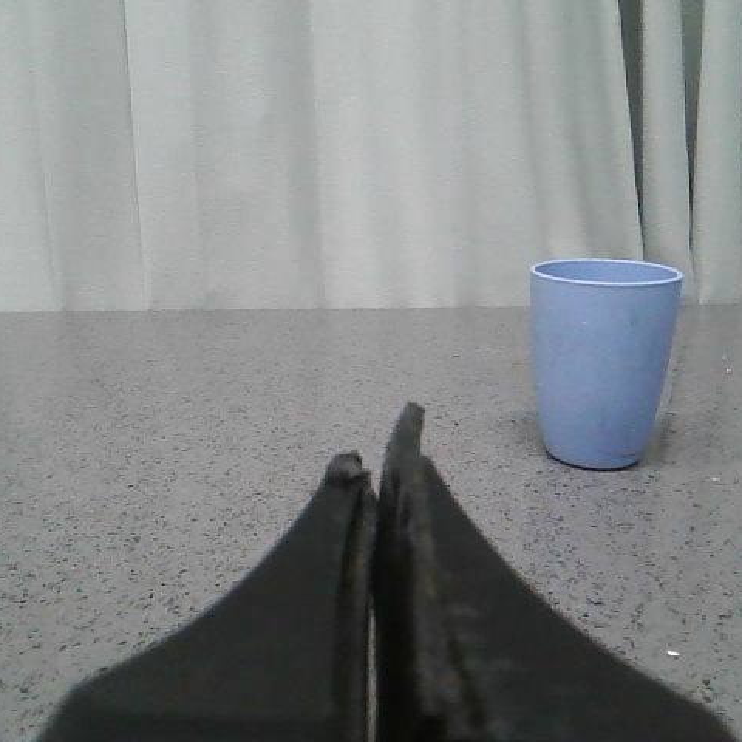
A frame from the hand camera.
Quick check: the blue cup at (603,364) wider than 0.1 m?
no
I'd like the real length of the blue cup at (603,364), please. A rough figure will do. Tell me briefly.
0.12 m, roughly.
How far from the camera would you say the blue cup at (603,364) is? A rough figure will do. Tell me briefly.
About 0.39 m.
